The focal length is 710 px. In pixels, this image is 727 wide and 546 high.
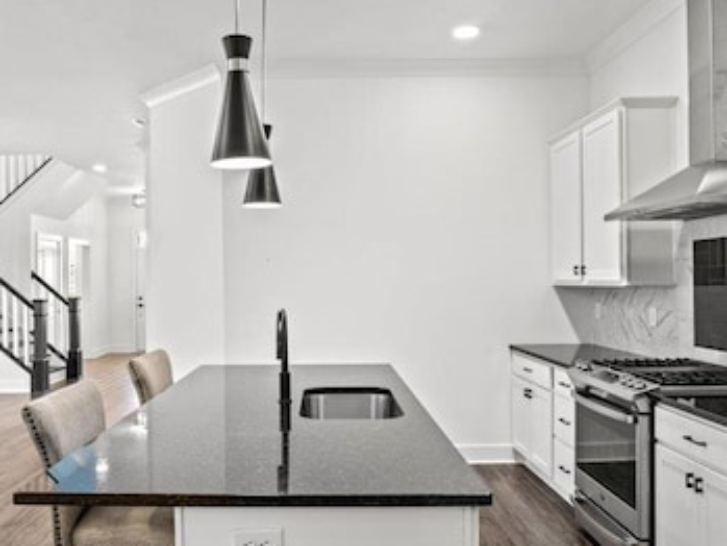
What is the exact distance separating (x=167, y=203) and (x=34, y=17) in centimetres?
156

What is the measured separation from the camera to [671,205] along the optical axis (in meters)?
3.31

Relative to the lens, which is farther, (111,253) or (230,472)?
(111,253)

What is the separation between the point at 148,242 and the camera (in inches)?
208

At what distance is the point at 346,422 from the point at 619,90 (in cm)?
337

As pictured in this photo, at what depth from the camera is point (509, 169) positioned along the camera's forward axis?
5.22 meters

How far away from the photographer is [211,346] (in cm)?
505

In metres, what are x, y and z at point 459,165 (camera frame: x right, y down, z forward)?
(0.68, -0.77, 5.19)

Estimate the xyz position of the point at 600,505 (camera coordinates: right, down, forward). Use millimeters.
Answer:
(1137, 1124, 3488)

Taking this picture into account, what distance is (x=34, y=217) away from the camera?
10251mm

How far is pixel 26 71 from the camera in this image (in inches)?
199

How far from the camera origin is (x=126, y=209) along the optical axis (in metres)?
13.3

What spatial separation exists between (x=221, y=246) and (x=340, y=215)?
0.88 meters

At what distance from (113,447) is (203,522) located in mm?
531

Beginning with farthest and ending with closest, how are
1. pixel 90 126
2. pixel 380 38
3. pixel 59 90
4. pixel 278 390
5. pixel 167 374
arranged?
pixel 90 126 → pixel 59 90 → pixel 380 38 → pixel 167 374 → pixel 278 390

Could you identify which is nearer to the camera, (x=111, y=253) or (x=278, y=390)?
(x=278, y=390)

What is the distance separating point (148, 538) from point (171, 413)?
1.53 ft

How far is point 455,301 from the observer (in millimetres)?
5157

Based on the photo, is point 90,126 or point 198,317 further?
point 90,126

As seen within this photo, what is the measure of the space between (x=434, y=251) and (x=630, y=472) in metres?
2.34

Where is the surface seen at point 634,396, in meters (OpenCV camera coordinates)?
(1.13, 0.52, 3.06)

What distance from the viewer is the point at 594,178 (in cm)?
434

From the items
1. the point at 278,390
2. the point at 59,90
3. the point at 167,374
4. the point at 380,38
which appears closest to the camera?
the point at 278,390
